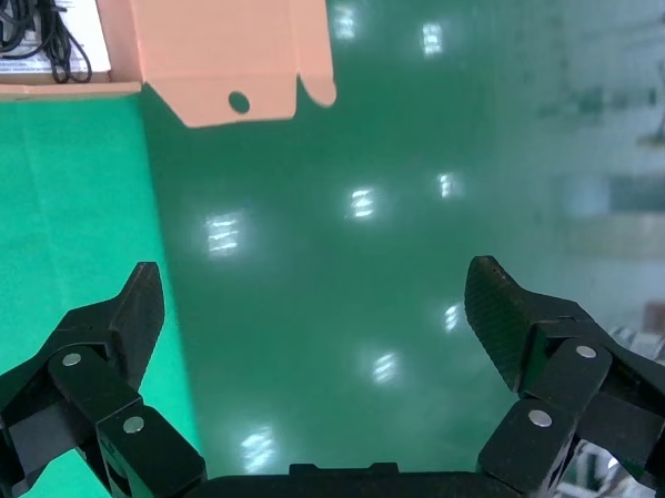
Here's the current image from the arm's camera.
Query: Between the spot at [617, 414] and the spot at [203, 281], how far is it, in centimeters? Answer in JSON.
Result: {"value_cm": 42.3}
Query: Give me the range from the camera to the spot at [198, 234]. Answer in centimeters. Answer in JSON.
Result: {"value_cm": 47.7}
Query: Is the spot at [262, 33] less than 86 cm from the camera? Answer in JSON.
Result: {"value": true}
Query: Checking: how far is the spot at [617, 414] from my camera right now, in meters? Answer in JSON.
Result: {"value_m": 0.103}
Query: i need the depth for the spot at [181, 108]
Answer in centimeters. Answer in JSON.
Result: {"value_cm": 45.5}
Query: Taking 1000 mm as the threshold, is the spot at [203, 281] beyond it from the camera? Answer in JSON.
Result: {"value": false}
